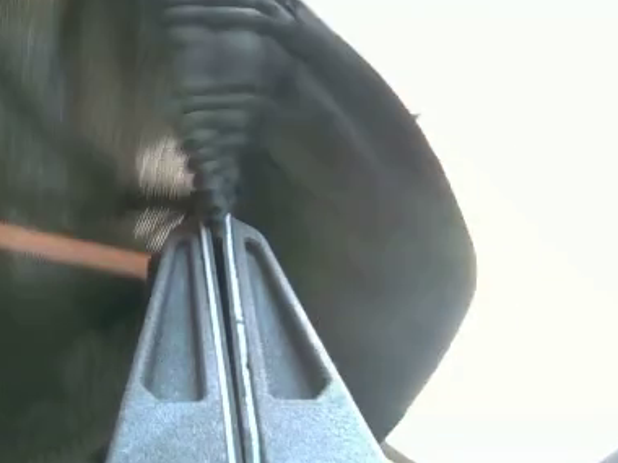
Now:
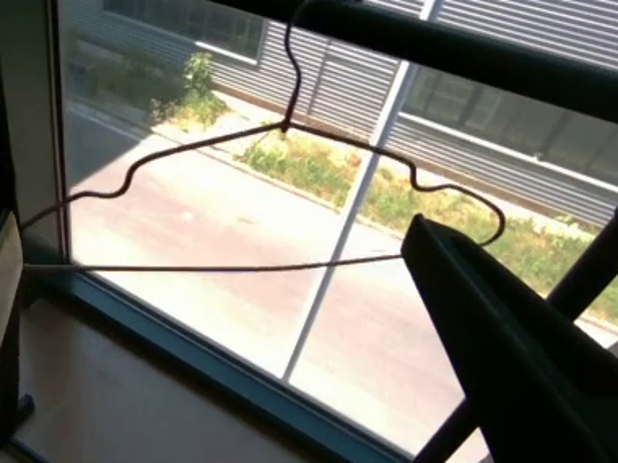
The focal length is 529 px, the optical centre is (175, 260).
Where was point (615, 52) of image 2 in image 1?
out of view
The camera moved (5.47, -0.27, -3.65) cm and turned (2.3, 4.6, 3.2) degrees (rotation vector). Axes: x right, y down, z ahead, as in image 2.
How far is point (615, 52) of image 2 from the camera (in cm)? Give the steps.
In image 1: out of view, so can't triangulate
Depth by eye: about 68.5 cm
